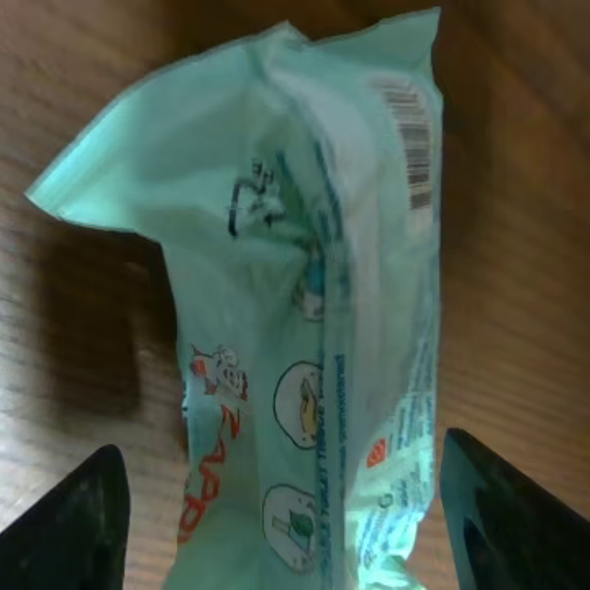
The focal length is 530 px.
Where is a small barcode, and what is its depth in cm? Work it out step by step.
Pixel: (403, 100)
Opposite edges: (395, 81), (431, 201)
Span in the image = √((431 - 395)² + (201 - 81)²) = 125 px
Physical span ≈ 2.0 cm
Distance from the camera = focal length × physical span / span in the image = 530 × 2.0 / 125 = 8.5 cm
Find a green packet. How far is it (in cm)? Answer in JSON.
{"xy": [259, 158], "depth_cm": 7.7}
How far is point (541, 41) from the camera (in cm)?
12.4
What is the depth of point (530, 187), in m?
0.132
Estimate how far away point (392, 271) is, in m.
0.079
